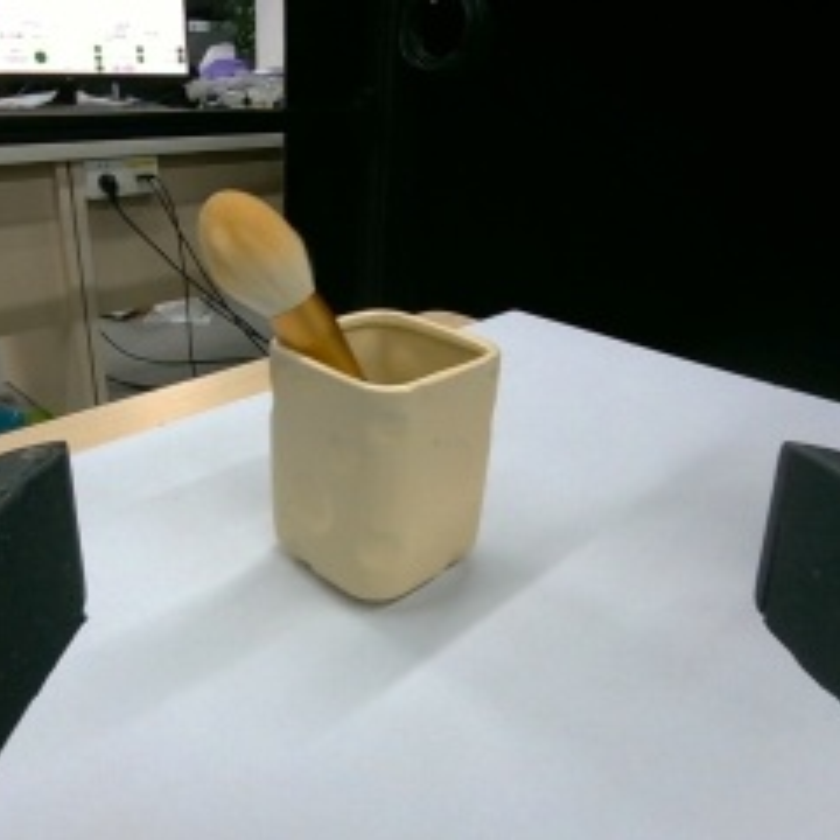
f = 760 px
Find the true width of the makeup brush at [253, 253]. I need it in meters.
0.028
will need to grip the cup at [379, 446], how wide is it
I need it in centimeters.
9.8
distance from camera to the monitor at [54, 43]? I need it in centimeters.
179.1
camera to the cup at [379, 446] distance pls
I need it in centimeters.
29.9
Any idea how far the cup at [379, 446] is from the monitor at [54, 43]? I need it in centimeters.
189.4
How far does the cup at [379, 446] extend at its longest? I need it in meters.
0.140
